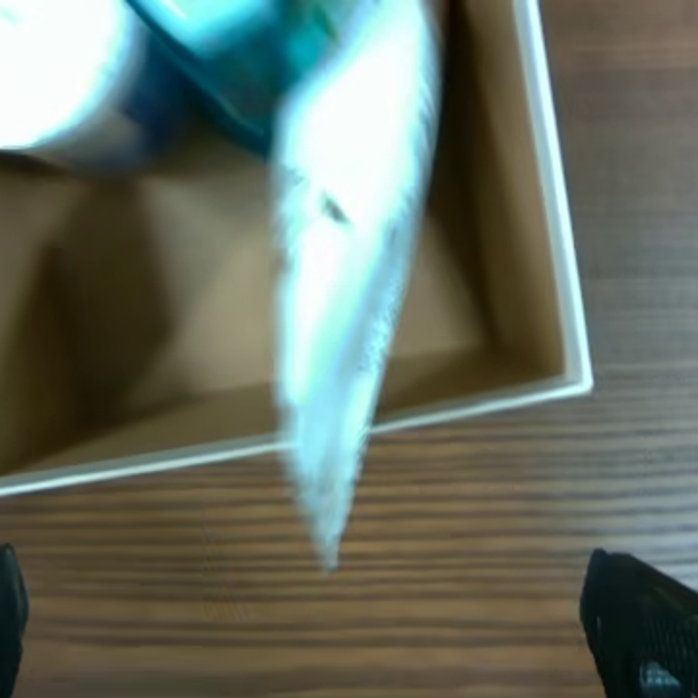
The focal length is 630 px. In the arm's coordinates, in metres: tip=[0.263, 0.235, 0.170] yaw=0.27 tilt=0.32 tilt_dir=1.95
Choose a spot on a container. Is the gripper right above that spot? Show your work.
Container: pixel (78, 351)
Going straight down, the gripper lands at: (336, 383)
Error right in the image: about -0.113 m
Error up in the image: about 0.013 m
Image right, in the arm's axes = (cos(yaw), sin(yaw)) = (cos(0.27), sin(0.27)) = (0.964, 0.267)
Image up, in the arm's axes = (-sin(yaw), cos(yaw)) = (-0.267, 0.964)
Move = error right * image right + error up * image up = -0.113 * (0.964, 0.267) + 0.013 * (-0.267, 0.964) = (-0.112, -0.018) m
Goal = tip + move = (0.263, 0.235) + (-0.112, -0.018) = (0.151, 0.217) m
Length of the move = sqrt((-0.112)^2 + (-0.018)^2) = 0.113 m
Lined up (within 0.02 m)? 0.113 >= 0.02, so no
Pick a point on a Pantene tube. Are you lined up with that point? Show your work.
Pantene tube: pixel (357, 117)
Going straight down, the gripper lands at: (336, 383)
Error right in the image: about 0.006 m
Error up in the image: about 0.080 m
Image right, in the arm's axes = (cos(yaw), sin(yaw)) = (cos(0.27), sin(0.27)) = (0.964, 0.267)
Image up, in the arm's axes = (-sin(yaw), cos(yaw)) = (-0.267, 0.964)
Move = error right * image right + error up * image up = 0.006 * (0.964, 0.267) + 0.080 * (-0.267, 0.964) = (-0.016, 0.079) m
Goal = tip + move = (0.263, 0.235) + (-0.016, 0.079) = (0.247, 0.314) m
Length of the move = sqrt((-0.016)^2 + 0.079^2) = 0.081 m
Lined up (within 0.02 m)? 0.081 >= 0.02, so no
